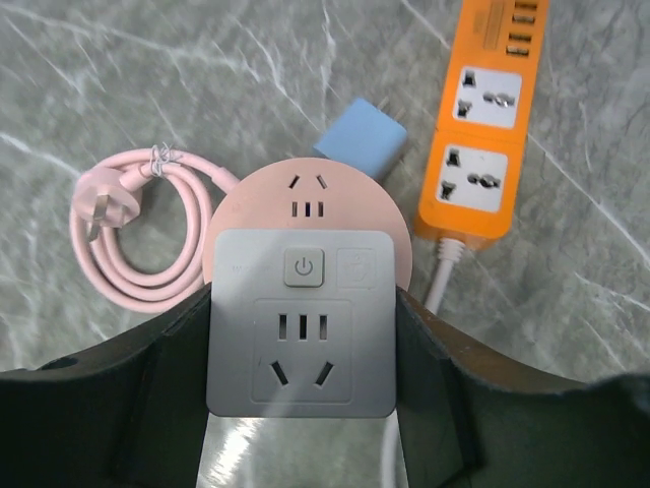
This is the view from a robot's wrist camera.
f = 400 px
Locate the grey socket adapter with one point.
301,323

Tell me the distance from the viewpoint to the surface at 93,339. Reply in plain English.
Roughly 253 mm from the viewpoint.

distance from camera to the surface at 247,451? Reply in plain English.
229 mm.

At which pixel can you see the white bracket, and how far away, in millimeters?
The camera can't see the white bracket from here.

